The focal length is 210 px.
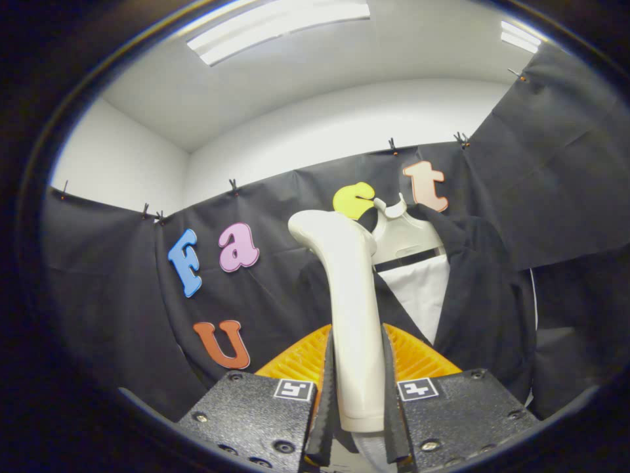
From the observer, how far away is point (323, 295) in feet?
1.064

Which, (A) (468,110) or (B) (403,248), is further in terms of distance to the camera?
(A) (468,110)

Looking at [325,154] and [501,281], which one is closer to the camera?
[501,281]

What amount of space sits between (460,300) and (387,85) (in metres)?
1.591

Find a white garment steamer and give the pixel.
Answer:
(348,295)

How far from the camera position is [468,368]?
0.205 metres

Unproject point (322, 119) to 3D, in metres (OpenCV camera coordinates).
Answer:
(0.003, -0.758, 1.026)

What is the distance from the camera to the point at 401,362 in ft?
0.268

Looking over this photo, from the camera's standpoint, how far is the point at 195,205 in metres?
0.959

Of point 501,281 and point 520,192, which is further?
point 520,192

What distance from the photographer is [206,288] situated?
0.830 metres

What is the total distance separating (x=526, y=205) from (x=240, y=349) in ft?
4.371

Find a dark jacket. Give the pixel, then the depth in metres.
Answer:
(487,295), 0.244 metres

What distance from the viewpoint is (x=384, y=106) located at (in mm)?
975

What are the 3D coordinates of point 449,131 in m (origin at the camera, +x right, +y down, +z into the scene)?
(0.711, -0.699, 0.860)

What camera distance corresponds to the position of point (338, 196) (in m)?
0.833

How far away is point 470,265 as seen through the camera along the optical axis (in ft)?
0.846

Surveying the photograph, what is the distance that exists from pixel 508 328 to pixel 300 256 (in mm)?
700

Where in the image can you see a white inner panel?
(424, 292)

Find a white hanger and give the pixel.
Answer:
(402, 236)

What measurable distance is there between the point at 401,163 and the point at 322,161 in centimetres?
37.1
